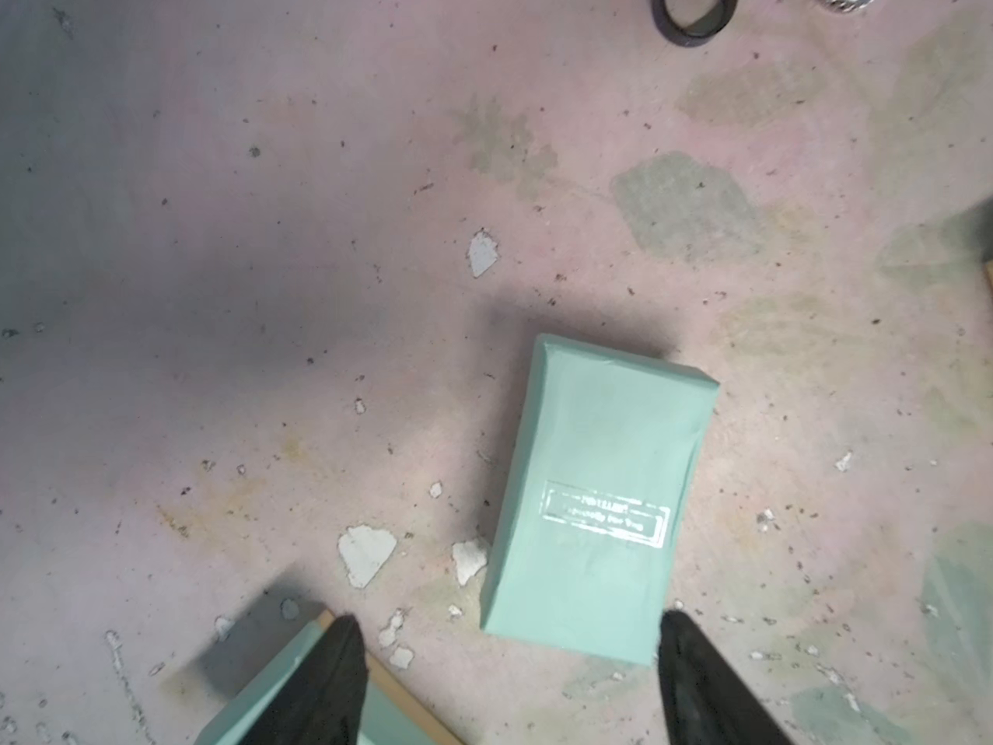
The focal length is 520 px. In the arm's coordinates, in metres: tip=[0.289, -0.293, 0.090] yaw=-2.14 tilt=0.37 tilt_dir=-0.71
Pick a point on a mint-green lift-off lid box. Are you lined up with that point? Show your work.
Mint-green lift-off lid box: pixel (617, 415)
Where the gripper would land: (500, 490)
Gap right in the image ≈ 0.031 m
Gap up in the image ≈ 0.022 m
Image right, in the arm's axes = (cos(yaw), sin(yaw)) = (cos(-2.14), sin(-2.14)) = (-0.539, -0.842)
Image up, in the arm's axes = (-sin(yaw), cos(yaw)) = (0.842, -0.539)
Move = gap right * image right + gap up * image up = 0.031 * (-0.539, -0.842) + 0.022 * (0.842, -0.539) = (0.002, -0.038) m
New position = tip + move = (0.289, -0.293) + (0.002, -0.038) = (0.291, -0.331) m
Distance to move = sqrt(0.002^2 + (-0.038)^2) = 0.038 m
Lined up (within 0.02 m)? 0.038 >= 0.02, so no
